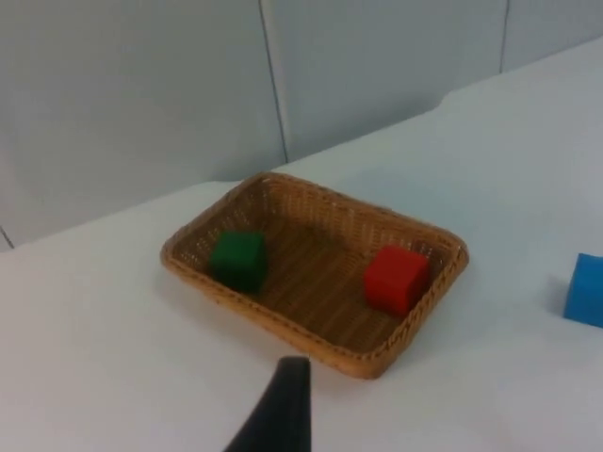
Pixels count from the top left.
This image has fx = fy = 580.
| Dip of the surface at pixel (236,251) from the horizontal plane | 1° |
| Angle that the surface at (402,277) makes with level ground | 5° |
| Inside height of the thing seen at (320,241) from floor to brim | 55 millimeters |
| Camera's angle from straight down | 50° |
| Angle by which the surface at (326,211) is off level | 72° |
